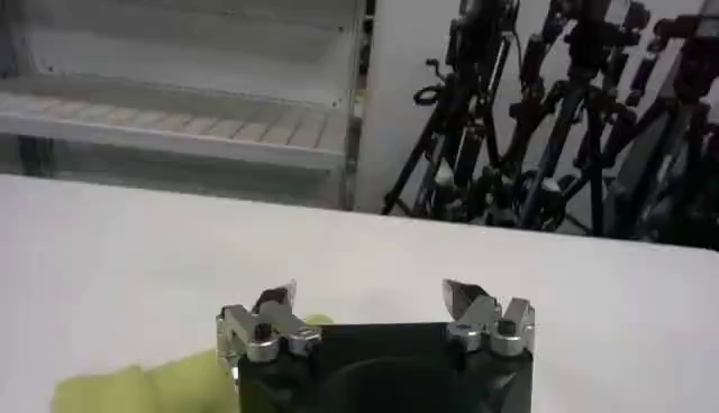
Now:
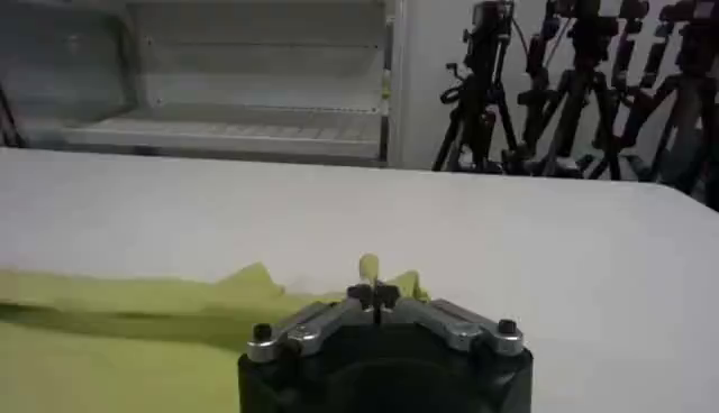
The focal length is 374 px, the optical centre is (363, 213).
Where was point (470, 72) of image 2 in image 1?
[450, 71]
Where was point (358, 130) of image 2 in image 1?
[317, 132]
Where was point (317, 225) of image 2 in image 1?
hidden
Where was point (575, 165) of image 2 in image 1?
[557, 186]
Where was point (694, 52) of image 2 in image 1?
[694, 74]
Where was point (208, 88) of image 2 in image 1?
[122, 58]
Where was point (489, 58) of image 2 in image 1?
[481, 58]
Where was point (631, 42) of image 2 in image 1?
[626, 55]
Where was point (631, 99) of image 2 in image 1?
[615, 117]
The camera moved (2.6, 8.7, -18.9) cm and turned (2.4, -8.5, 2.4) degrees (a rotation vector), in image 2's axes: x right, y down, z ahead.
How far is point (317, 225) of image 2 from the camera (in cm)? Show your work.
Match in image 1: hidden, so can't triangulate
Depth by eye ≈ 42.3 cm
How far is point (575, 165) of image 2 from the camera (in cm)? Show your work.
Match in image 1: (557, 186)
Lens distortion: small
Without the rotation = (557, 186) rotated by (-2.4, 8.5, -2.4) degrees = (632, 190)
Parallax in x = 632 - 575 = 57 px
Pixels from centre = 632 - 363 = 269 px
Depth = (focal length · move right - pixels from centre · move ahead) / parallax = (374 · 2.6 - 269 · (-18.9)) / 57 = (972.4 - (-5084.1)) / 57 = 6056.5 / 57 = 106.3 cm
